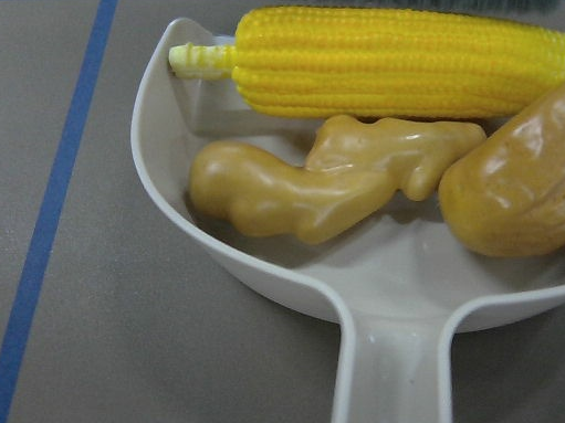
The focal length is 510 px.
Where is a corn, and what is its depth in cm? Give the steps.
Pixel: (299, 61)
Edge pixels: (400, 116), (401, 9)
Size in pixels = √((401 − 400)² + (116 − 9)²) = 107 px
Physical size ≈ 4.4 cm
Distance from the camera = focal length × physical size / size in pixels = 510 × 4.4 / 107 = 21.0 cm
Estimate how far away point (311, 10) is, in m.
0.217
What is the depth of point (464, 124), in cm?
21.8
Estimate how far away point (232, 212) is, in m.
0.207
